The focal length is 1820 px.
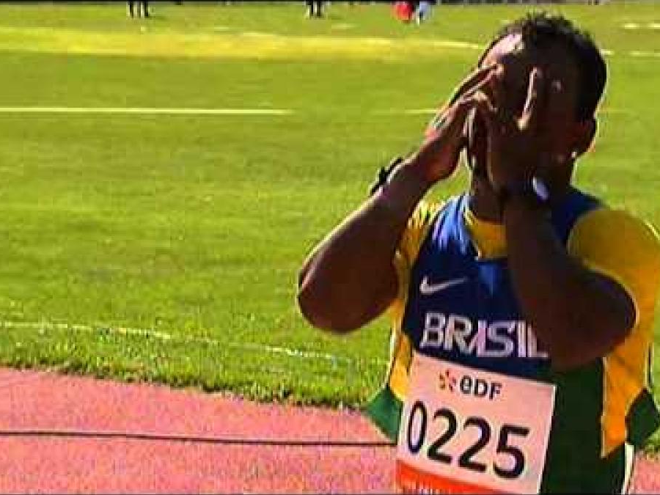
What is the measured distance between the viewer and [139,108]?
25721 millimetres

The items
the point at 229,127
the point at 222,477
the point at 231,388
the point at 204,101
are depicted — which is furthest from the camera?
the point at 204,101

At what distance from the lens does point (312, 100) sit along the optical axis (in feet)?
89.9

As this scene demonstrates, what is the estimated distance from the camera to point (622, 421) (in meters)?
2.91

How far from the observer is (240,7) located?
65815mm

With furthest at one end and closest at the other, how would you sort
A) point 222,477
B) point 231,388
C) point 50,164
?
point 50,164, point 231,388, point 222,477

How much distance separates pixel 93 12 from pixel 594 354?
59.8 metres

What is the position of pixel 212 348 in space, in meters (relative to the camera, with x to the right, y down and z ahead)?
(-0.59, 0.51, 9.13)

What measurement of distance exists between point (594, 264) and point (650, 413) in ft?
1.03

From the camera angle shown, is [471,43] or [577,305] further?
[471,43]

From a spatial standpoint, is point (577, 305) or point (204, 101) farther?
point (204, 101)

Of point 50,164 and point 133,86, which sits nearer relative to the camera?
point 50,164

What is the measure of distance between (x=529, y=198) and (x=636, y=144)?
18.5 metres

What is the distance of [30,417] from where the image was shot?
25.1 ft

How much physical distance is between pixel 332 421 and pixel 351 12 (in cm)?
5819

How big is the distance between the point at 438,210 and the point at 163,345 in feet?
20.8

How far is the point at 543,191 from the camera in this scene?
276 cm

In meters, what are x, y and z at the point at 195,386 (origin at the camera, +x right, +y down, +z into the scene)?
(-0.61, 0.63, 8.27)

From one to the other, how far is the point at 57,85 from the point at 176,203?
14.6 m

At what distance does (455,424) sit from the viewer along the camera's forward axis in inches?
116

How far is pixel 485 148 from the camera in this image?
9.00ft

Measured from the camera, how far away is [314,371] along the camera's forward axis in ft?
28.0

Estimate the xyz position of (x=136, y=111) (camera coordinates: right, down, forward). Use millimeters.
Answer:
(-2693, -1901, 25299)
